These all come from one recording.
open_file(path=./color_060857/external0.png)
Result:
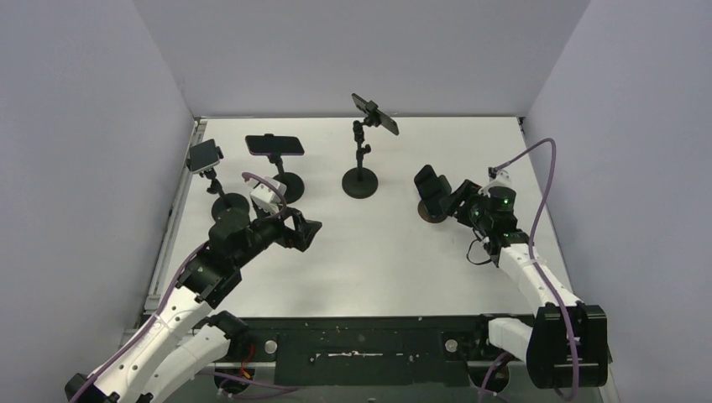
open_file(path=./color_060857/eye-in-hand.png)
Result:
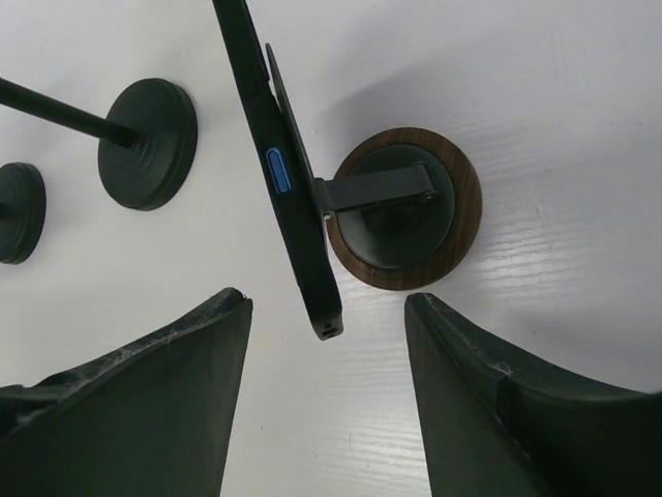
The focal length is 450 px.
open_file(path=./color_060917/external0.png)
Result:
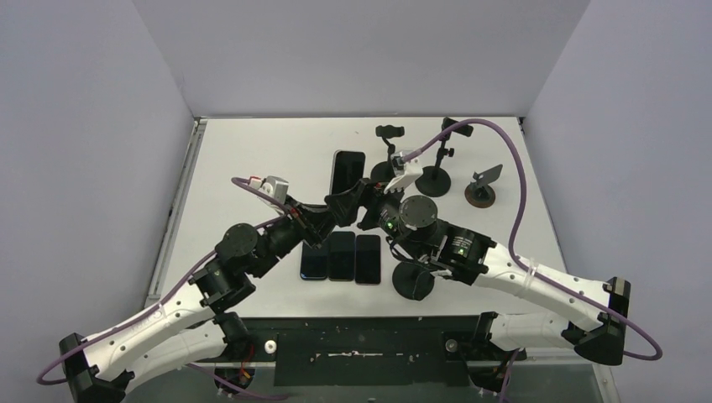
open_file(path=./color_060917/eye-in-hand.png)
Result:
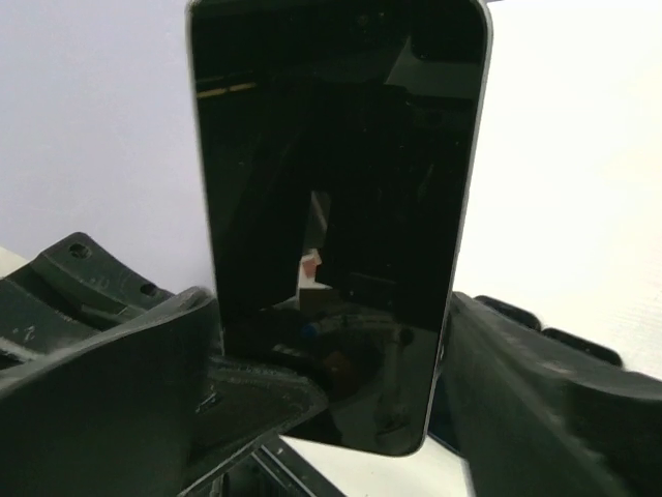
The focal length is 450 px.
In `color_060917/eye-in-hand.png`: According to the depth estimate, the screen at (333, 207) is 12 cm from the camera.
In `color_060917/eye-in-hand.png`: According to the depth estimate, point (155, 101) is 63 cm from the camera.
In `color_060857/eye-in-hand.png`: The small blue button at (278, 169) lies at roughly 15 cm from the camera.
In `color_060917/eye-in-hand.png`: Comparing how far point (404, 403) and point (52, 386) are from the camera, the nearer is point (52, 386).
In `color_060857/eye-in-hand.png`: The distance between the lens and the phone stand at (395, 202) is 23 cm.
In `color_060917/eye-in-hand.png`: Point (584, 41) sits 55 cm from the camera.
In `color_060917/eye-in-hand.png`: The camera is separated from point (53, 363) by 8 cm.
